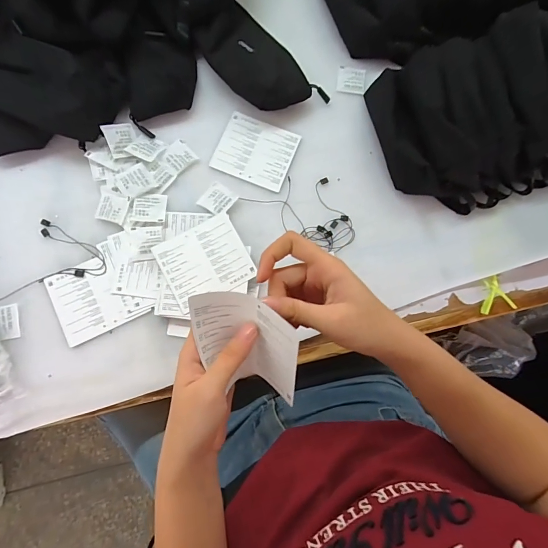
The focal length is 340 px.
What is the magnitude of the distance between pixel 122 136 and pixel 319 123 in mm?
265

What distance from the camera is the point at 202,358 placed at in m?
0.27

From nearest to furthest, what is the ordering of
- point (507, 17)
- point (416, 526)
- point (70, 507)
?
1. point (416, 526)
2. point (507, 17)
3. point (70, 507)

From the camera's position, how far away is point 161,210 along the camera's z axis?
42.8 centimetres

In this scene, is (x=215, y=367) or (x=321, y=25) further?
(x=321, y=25)

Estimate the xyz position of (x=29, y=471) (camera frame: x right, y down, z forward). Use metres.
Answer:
(-0.754, 0.610, 1.049)

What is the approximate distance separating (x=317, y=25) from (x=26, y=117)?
1.370 feet

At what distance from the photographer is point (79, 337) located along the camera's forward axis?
399 millimetres

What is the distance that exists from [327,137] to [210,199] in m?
0.19

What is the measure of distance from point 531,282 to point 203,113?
49.4 cm

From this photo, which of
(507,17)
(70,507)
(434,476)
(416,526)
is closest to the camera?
(416,526)

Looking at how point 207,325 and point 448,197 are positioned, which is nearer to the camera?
point 207,325

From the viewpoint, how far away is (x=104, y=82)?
0.44m

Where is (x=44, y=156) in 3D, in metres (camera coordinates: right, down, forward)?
(-0.303, -0.156, 0.449)

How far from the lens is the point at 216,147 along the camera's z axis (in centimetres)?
45.9

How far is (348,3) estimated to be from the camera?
47.0 cm

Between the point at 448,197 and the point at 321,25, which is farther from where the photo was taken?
the point at 321,25

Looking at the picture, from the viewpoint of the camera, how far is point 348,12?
0.47 meters

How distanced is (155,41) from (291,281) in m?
0.38

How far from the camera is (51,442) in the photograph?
42.12 inches

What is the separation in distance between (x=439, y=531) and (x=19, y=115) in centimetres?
59.8

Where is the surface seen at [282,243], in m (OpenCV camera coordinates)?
(0.007, -0.024, 0.265)

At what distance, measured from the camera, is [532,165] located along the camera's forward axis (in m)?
0.44
